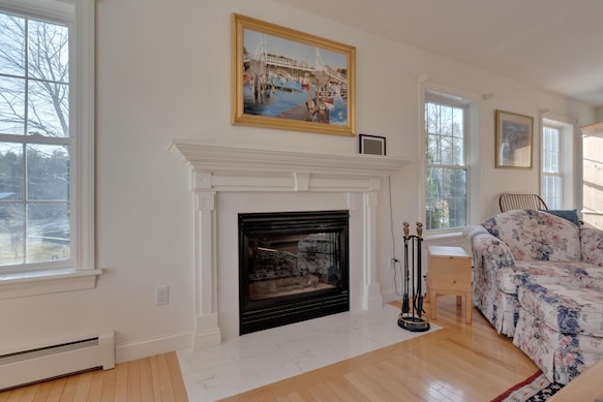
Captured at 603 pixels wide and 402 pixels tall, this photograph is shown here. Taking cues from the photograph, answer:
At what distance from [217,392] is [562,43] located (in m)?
4.15

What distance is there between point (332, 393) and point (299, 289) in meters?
0.99

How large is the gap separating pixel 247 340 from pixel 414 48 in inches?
122

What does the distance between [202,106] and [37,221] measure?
1.21 meters

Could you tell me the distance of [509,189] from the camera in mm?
3783

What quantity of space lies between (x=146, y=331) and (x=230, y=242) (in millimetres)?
761

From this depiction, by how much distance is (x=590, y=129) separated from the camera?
4.34 meters

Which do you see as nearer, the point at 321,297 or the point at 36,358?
the point at 36,358

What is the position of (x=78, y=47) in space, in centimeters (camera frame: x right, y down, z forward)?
(-132, -91, 164)

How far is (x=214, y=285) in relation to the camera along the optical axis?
1971mm

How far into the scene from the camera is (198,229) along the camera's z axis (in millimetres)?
1929

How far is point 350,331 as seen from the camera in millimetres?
2185

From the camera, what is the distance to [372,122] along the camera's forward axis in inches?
107

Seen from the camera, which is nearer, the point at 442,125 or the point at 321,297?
the point at 321,297

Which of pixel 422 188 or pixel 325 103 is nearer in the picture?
pixel 325 103

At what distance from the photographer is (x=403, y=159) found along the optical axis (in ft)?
8.30

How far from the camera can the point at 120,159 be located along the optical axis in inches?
68.7

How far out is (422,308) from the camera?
7.94ft

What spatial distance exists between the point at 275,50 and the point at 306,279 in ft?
6.17

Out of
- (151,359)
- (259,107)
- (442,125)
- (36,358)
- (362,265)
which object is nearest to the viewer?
(36,358)

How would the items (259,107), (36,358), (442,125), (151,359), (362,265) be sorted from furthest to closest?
1. (442,125)
2. (362,265)
3. (259,107)
4. (151,359)
5. (36,358)

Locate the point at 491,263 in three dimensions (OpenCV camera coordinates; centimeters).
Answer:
(147, 48, 230)

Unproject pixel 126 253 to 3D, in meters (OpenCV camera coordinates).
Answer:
(-1.10, 0.33, 1.76)
